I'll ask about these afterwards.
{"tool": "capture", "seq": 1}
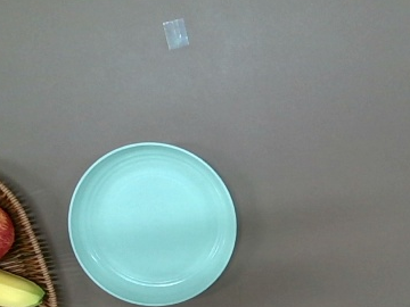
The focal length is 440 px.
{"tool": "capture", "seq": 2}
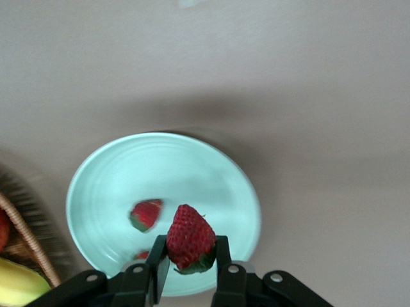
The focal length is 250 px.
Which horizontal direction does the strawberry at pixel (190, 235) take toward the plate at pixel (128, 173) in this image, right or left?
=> left
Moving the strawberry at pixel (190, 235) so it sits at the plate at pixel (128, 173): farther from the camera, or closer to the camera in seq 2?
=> farther
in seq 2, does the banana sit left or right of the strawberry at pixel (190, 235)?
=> left
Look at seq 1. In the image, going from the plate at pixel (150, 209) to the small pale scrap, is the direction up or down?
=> up
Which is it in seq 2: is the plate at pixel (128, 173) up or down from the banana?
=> up
